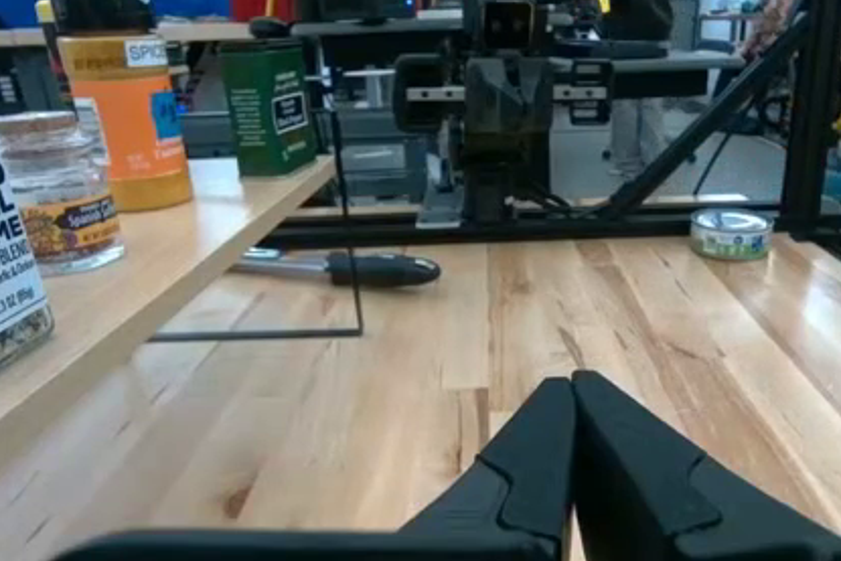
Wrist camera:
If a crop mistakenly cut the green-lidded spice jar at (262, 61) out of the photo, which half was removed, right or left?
Left.

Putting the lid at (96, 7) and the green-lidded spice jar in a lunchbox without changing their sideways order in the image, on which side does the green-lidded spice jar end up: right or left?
Right.

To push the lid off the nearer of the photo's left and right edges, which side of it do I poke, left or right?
Right.

